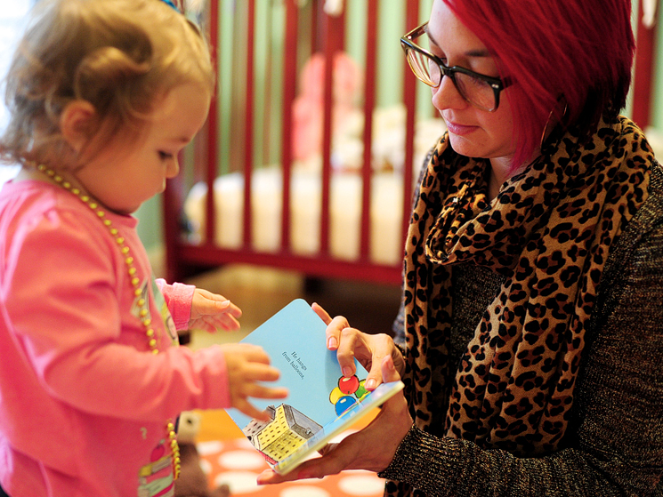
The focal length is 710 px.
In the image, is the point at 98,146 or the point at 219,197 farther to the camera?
the point at 219,197

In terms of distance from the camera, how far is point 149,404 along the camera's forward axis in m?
0.58

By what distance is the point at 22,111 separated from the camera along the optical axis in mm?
615

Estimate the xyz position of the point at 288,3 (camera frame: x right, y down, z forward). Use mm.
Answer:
(-149, -855, 2464)

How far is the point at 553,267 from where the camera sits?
838 millimetres

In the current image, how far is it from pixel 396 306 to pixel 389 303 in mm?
69

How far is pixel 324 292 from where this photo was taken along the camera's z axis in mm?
3206

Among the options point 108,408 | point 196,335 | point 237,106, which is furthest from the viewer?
point 237,106

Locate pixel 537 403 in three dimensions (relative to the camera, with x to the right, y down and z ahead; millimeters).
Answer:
(250, 189, 858)

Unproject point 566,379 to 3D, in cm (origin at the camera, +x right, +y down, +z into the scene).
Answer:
(28, 15, 84)

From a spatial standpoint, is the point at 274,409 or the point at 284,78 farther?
the point at 284,78

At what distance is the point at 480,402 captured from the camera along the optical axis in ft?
2.94

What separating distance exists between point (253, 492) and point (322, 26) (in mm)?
2597

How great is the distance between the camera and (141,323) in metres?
0.65

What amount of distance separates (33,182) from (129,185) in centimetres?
8

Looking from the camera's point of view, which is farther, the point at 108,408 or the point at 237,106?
the point at 237,106

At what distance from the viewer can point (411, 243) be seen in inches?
38.9

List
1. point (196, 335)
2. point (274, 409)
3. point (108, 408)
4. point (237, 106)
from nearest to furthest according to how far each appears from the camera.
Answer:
1. point (108, 408)
2. point (274, 409)
3. point (196, 335)
4. point (237, 106)

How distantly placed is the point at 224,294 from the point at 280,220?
587mm

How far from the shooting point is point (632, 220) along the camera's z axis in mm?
807

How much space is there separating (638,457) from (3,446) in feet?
2.20

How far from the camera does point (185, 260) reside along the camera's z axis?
9.12 feet

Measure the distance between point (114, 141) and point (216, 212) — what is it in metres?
2.11
